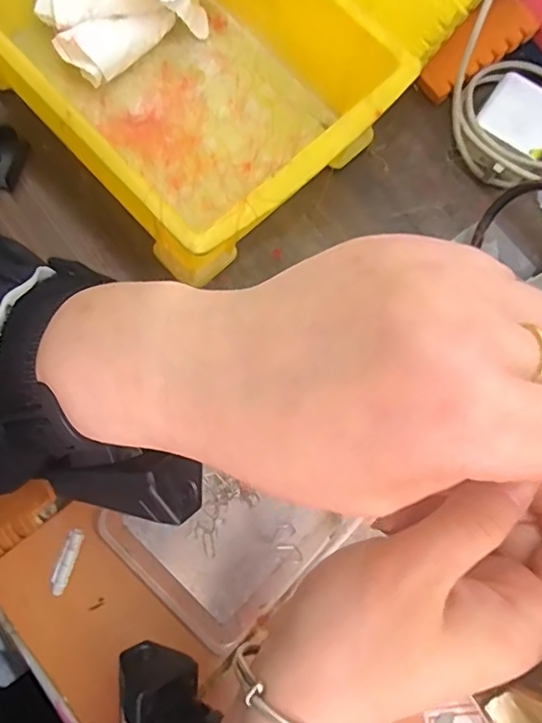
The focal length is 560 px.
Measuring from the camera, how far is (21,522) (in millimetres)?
302

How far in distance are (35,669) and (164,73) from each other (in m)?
0.387

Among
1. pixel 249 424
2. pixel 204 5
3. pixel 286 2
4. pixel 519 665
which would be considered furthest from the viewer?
pixel 204 5

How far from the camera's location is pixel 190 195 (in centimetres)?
37.0

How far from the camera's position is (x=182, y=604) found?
312mm

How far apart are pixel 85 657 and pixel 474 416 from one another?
0.896 feet

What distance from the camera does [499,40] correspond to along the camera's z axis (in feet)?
1.333

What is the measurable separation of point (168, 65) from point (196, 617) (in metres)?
0.360

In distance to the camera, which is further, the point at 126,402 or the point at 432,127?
the point at 432,127

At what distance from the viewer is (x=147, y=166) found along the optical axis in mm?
371

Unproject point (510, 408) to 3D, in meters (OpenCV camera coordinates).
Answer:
(0.053, 0.011, 0.136)

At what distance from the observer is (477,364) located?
136mm

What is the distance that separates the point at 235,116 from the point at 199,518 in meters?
0.268

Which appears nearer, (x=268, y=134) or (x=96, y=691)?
(x=96, y=691)

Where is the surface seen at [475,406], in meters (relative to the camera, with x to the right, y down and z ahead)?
(0.045, 0.011, 0.135)

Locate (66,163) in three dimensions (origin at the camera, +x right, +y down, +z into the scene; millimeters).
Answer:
(-140, -133, 363)

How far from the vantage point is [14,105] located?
1.202 feet

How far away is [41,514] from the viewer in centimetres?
31.3

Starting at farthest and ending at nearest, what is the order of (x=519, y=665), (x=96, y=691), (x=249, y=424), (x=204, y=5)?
(x=204, y=5), (x=96, y=691), (x=519, y=665), (x=249, y=424)

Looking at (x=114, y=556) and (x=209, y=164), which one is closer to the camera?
(x=114, y=556)

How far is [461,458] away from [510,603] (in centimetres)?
8.6

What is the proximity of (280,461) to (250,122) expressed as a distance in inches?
11.80

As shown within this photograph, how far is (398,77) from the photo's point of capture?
1.084 ft
